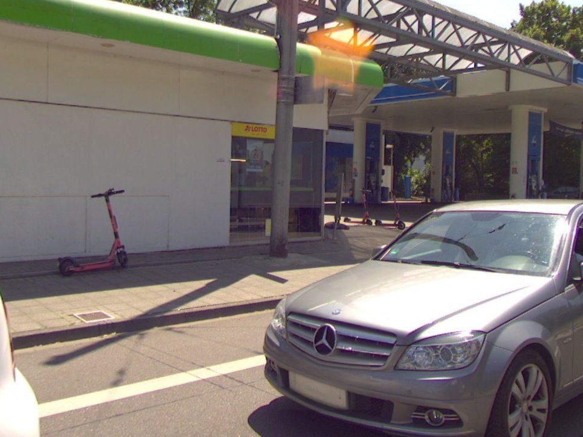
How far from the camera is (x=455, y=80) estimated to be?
946 inches

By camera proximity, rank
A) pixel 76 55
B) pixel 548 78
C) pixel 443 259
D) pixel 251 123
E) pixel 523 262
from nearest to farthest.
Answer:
pixel 523 262
pixel 443 259
pixel 76 55
pixel 251 123
pixel 548 78

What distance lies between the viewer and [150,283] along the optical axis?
8.24 metres

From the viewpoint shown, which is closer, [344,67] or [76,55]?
[76,55]

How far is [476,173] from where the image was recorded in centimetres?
6128

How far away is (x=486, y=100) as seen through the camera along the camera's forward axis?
2567cm

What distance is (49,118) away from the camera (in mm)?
9108

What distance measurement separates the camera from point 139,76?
10107mm

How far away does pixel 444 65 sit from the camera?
19.4 m

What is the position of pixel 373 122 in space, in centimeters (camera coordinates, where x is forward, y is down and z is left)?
(3328, -512, -450)

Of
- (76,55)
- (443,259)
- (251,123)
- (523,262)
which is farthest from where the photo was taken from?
(251,123)

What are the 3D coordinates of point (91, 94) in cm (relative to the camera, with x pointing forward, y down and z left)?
(954, -196, 329)

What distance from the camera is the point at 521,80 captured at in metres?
22.3

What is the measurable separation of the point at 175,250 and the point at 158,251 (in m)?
0.35

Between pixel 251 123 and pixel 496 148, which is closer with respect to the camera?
pixel 251 123

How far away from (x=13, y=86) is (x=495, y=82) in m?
18.9

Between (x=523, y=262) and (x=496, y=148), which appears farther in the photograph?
(x=496, y=148)

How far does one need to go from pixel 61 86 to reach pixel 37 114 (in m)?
0.59

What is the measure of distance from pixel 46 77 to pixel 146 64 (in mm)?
1826

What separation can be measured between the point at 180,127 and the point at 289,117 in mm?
2610

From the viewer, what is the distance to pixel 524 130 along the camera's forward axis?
86.6ft

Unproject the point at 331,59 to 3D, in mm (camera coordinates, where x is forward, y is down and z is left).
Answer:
(11757, -3013, -778)

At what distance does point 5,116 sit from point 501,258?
719cm
